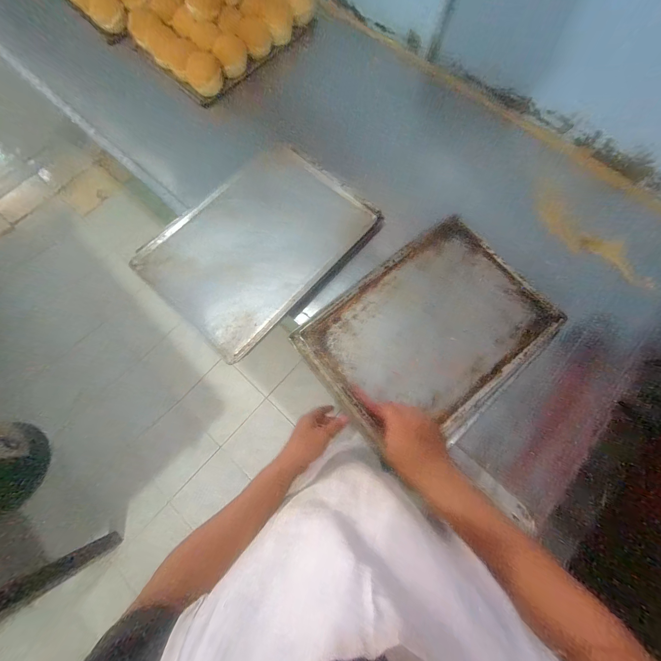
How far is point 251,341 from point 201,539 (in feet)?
1.049

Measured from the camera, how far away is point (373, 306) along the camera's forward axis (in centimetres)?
59.7

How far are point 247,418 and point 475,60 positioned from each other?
1533 mm

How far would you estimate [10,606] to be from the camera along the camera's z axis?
108.5 cm

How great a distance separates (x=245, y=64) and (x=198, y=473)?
1.575 meters

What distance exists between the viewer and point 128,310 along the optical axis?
160.7cm

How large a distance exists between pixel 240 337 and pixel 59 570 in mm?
1457

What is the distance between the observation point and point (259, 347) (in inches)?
53.65

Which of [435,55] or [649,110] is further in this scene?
[435,55]

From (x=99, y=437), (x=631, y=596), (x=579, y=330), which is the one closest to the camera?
(x=631, y=596)

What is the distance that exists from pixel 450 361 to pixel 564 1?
856mm

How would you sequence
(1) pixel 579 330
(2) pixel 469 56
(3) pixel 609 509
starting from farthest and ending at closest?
(2) pixel 469 56 > (1) pixel 579 330 > (3) pixel 609 509

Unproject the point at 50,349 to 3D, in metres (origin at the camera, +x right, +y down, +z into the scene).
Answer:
(-1.431, 0.099, 1.426)

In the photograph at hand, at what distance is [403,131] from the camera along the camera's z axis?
0.890 m

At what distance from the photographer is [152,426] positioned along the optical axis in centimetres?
136.3

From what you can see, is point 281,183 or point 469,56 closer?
point 281,183

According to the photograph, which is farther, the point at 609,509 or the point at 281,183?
the point at 281,183

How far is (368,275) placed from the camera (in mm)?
609

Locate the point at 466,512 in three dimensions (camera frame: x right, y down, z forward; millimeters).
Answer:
(164, 219, 336)

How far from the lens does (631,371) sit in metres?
0.534

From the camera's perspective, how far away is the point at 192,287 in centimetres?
61.4

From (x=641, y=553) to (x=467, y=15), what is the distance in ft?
3.787

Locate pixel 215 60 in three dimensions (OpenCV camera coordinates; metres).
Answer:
(-0.305, -0.716, 0.741)
